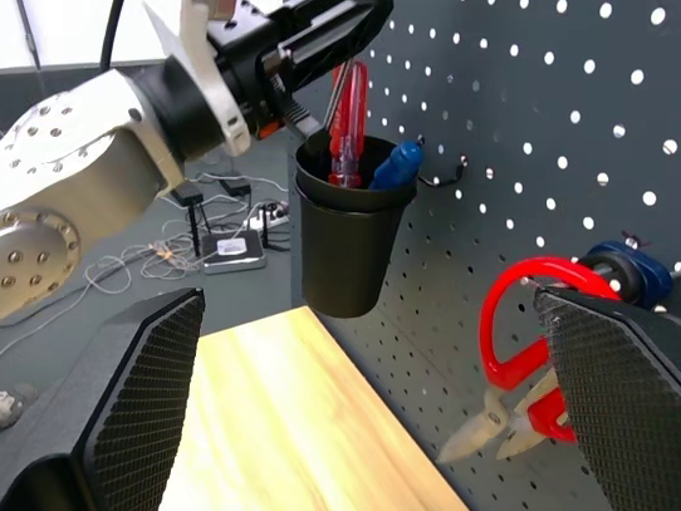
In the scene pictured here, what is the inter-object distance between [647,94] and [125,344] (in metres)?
0.222

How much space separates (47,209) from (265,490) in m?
0.317

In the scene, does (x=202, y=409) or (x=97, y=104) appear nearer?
(x=97, y=104)

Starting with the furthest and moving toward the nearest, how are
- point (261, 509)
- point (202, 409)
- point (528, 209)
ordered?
1. point (202, 409)
2. point (261, 509)
3. point (528, 209)

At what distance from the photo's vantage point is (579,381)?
92mm

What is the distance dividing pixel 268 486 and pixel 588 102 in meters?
0.374

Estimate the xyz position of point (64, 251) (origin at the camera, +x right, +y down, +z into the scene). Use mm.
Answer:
(-120, -2, 210)

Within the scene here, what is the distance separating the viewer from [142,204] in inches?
8.96

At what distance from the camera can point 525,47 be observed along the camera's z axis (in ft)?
0.834

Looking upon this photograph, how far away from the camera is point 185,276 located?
1699 millimetres

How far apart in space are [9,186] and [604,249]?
0.255 metres

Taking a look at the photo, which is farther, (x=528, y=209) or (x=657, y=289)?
(x=528, y=209)

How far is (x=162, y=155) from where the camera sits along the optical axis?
222mm

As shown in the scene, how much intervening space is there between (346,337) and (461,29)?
35.9 cm

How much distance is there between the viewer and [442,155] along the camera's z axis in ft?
1.088

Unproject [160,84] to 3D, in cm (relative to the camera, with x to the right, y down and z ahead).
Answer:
(-8.2, -7.8, 22.0)

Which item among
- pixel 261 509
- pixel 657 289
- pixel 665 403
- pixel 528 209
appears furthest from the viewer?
pixel 261 509

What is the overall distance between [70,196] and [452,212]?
232 millimetres

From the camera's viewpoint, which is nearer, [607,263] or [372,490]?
[607,263]

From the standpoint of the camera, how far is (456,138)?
0.316m

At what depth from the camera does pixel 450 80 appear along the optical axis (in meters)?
0.310

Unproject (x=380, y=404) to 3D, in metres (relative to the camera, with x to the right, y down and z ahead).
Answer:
(0.040, 0.151, 0.501)

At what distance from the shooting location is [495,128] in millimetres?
285
